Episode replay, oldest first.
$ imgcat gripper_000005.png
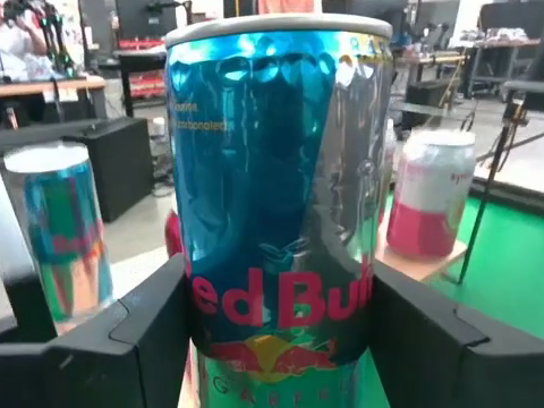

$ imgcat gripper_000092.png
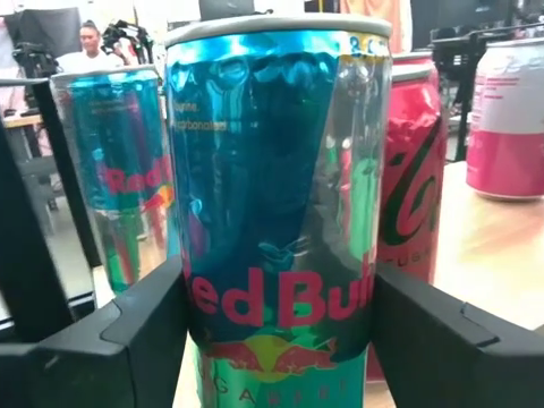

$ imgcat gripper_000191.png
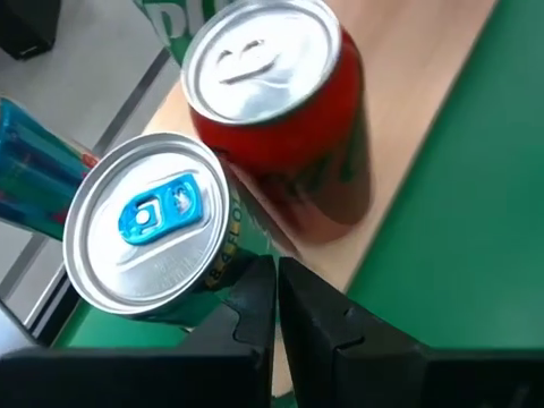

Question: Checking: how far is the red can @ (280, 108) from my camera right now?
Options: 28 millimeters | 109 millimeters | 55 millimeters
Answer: 109 millimeters

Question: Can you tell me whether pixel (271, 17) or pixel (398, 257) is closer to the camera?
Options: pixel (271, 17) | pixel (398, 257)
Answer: pixel (271, 17)

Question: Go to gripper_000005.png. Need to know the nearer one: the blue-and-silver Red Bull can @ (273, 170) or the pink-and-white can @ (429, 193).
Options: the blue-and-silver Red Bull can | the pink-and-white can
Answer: the blue-and-silver Red Bull can

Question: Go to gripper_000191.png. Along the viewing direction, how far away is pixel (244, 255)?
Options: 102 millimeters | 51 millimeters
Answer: 102 millimeters

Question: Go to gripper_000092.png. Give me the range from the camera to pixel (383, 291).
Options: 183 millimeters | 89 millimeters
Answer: 89 millimeters

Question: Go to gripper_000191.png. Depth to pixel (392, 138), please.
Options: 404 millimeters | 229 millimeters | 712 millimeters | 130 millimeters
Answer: 229 millimeters

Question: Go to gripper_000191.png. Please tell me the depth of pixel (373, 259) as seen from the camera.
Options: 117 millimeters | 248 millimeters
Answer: 248 millimeters

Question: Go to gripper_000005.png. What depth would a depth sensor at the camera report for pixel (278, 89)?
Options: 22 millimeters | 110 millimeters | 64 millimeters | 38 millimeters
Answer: 64 millimeters

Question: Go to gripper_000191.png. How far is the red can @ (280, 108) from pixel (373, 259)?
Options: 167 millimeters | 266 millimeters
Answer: 167 millimeters

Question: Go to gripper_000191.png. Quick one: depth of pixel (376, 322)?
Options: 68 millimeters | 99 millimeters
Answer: 68 millimeters

